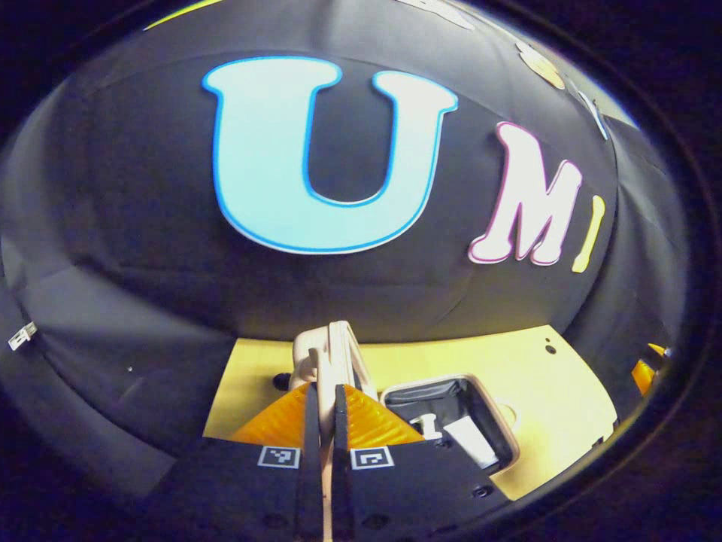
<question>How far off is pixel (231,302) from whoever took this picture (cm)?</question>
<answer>Around 37.7 cm.</answer>
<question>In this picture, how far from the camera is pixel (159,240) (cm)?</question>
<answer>Estimated at 26.3 cm.</answer>
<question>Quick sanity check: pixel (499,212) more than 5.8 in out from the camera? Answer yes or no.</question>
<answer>yes</answer>
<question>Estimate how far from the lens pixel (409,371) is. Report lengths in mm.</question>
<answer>Roughly 550 mm from the viewpoint.</answer>
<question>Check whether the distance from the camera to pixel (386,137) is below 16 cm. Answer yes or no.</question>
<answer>no</answer>
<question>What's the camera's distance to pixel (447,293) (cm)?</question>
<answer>Depth: 45.2 cm.</answer>
